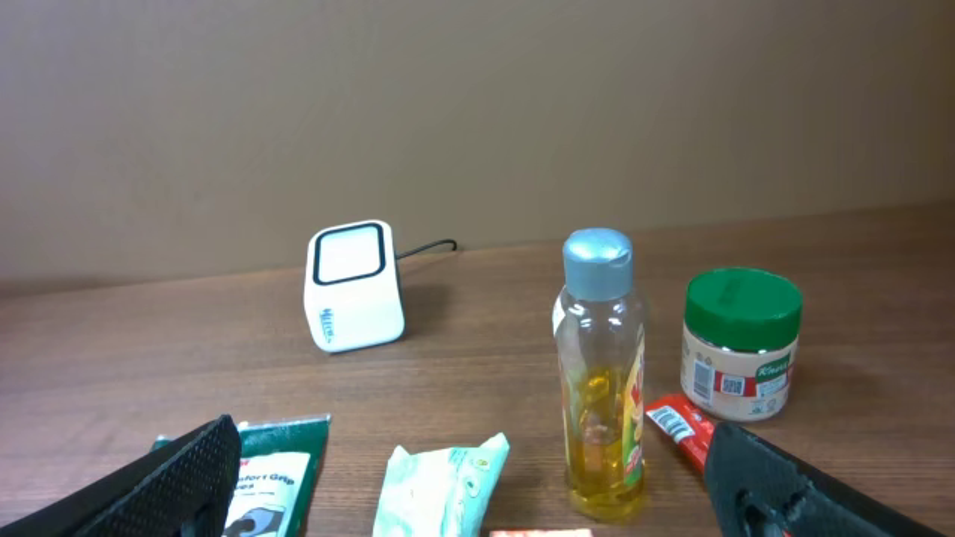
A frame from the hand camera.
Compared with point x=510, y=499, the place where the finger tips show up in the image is higher.
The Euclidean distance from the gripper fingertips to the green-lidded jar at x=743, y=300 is 0.257 meters.
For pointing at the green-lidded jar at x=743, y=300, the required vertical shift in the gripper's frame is down.
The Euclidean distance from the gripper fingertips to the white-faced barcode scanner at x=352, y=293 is 0.369 meters.
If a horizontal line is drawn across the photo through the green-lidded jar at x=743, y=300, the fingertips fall below it.
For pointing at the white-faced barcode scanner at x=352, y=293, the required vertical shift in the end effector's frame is down.
